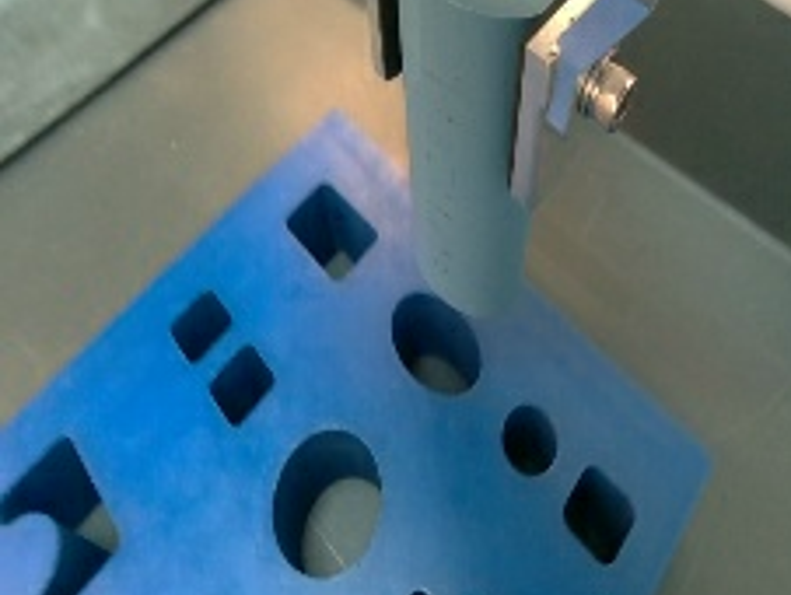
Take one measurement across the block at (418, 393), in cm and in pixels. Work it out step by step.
Physical span ≈ 26.2 cm
Edge pixels: (43, 393), (642, 393)
Span in the image = 642 - 43 = 599 px
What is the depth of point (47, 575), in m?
0.207
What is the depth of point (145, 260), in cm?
33.3
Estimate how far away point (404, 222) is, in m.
0.277
